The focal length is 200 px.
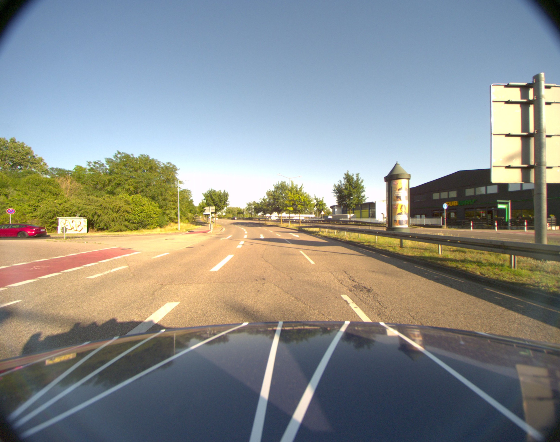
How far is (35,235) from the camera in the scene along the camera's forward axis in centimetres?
1922

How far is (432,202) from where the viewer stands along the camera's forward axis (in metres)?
33.2

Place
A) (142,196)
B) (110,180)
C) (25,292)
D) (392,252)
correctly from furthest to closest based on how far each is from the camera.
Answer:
(110,180)
(142,196)
(392,252)
(25,292)

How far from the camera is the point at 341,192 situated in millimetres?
36896

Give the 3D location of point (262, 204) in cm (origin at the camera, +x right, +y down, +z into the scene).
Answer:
(-513, -542, 5541)

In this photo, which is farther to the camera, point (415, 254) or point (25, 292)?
point (415, 254)

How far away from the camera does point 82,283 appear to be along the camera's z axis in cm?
562

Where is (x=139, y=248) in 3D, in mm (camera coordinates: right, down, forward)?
(-9211, 1639, 12815)

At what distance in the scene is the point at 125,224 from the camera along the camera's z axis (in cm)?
2861

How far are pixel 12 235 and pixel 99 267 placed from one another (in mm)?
21510

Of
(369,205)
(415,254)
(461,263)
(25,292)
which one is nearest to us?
(25,292)

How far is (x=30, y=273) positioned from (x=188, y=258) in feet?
16.2

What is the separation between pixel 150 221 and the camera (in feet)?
103

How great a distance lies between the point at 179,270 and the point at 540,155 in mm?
11747

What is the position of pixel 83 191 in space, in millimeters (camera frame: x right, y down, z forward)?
(-40444, -6413, 40300)

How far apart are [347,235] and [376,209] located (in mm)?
39994

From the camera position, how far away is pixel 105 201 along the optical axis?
28109 mm

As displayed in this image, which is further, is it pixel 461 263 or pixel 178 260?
pixel 178 260

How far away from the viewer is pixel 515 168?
5.97 m

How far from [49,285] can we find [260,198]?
5288 centimetres

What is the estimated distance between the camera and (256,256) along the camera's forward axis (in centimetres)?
944

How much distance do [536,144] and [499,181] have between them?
4.69 feet

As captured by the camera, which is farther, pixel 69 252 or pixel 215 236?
pixel 215 236
